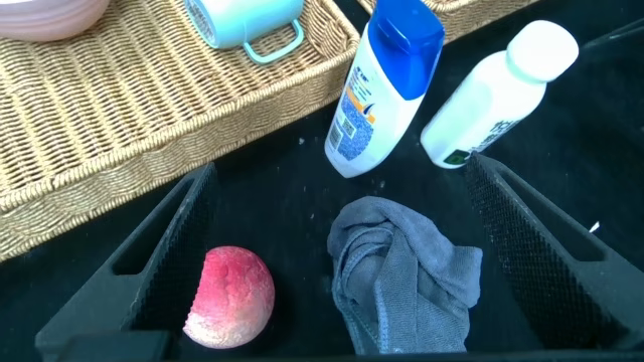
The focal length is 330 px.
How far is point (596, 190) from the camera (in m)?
0.359
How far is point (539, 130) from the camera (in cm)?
38.3
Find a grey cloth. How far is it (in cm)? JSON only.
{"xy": [406, 291], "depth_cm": 21.5}
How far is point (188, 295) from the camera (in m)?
0.092
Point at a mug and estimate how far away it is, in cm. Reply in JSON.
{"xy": [231, 21], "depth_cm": 29.8}
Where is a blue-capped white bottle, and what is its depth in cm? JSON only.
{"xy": [404, 35], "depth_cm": 17.4}
